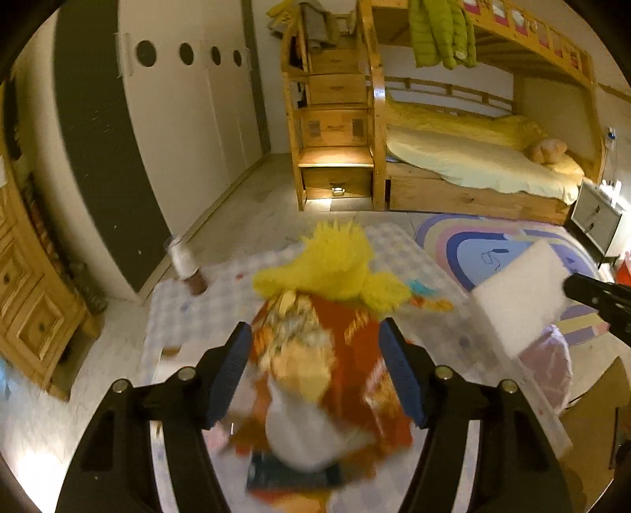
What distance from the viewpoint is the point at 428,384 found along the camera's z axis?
66 millimetres

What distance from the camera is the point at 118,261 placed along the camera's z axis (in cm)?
76.4

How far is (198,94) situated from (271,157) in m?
1.307

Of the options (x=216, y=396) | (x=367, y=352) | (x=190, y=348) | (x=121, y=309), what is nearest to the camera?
(x=216, y=396)

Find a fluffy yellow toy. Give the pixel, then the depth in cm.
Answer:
(335, 264), 18.2 cm

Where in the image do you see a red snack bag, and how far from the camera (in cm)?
(339, 355), 16.7 cm

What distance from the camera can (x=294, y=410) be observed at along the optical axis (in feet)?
0.514

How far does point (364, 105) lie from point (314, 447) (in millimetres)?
1756

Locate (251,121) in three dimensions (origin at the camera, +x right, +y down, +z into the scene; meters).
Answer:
(-0.579, -1.326, 1.883)

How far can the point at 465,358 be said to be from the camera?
21.6 centimetres

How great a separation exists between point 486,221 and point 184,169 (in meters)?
1.762

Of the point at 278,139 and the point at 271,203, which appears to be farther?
the point at 278,139

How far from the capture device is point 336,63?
1514 mm

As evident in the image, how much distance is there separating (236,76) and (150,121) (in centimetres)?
111.5

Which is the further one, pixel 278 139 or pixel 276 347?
pixel 278 139

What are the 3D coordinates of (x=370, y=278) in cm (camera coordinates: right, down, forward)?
(5.7, 1.2, 24.6)

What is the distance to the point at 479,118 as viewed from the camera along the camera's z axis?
1.721 meters

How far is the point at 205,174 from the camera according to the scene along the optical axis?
1353 millimetres

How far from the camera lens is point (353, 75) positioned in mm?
1347
